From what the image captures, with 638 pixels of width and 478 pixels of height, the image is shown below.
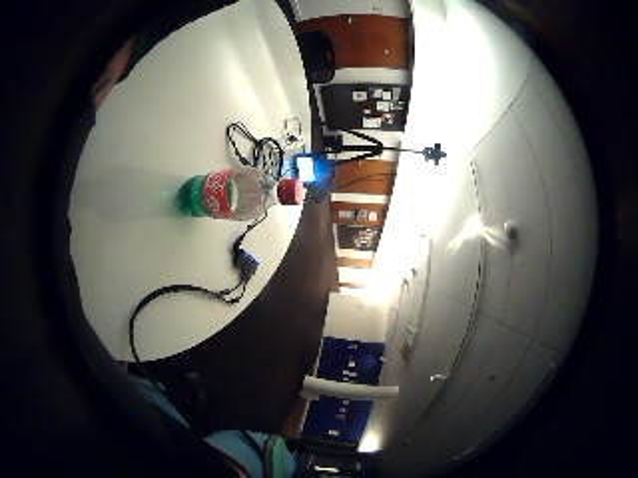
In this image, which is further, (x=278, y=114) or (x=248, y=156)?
(x=278, y=114)

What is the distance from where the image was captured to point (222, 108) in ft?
0.772

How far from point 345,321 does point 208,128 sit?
157.66 inches

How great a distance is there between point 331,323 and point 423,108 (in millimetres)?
4673

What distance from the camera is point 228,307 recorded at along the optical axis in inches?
12.10

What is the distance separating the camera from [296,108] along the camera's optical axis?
2.022ft

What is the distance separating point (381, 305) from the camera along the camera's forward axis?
133.19 inches

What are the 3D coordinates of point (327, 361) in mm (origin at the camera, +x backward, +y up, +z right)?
(-2278, -2517, 79)

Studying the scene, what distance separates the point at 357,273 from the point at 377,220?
1572mm

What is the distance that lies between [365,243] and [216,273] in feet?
10.480

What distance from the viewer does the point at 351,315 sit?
3.345m

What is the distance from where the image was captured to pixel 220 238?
29.9 centimetres

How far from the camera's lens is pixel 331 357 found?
2328 mm

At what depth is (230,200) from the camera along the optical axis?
175 mm

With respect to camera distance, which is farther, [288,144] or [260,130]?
[288,144]

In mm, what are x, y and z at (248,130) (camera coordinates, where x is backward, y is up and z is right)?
(-342, 279, -211)

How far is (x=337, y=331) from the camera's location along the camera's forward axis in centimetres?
321.2

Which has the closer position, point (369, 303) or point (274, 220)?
point (274, 220)

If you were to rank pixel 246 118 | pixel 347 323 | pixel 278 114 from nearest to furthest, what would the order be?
1. pixel 246 118
2. pixel 278 114
3. pixel 347 323

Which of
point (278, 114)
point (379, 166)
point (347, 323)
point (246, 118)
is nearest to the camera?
point (246, 118)

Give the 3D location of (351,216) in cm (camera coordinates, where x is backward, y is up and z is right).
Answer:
(-293.7, 28.0, 55.4)

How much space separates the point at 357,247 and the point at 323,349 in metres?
2.277

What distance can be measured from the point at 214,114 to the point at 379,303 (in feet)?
13.585
